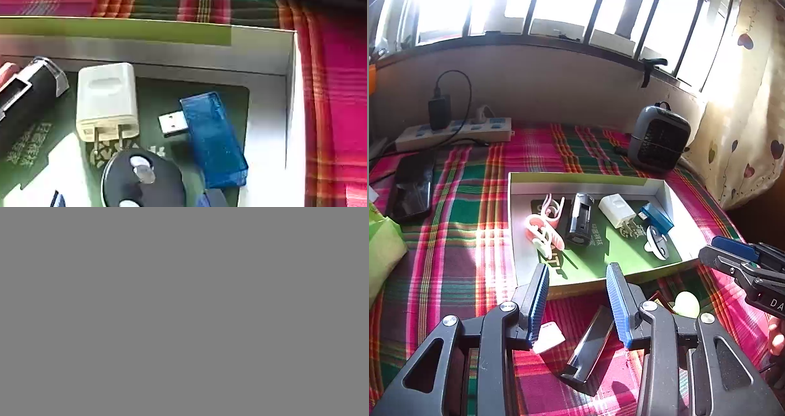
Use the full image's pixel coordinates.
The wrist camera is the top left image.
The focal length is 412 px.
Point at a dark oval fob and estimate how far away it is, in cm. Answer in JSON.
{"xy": [144, 194], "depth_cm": 18.0}
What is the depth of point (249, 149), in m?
0.21
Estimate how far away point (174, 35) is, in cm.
23.8
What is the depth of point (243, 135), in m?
0.21
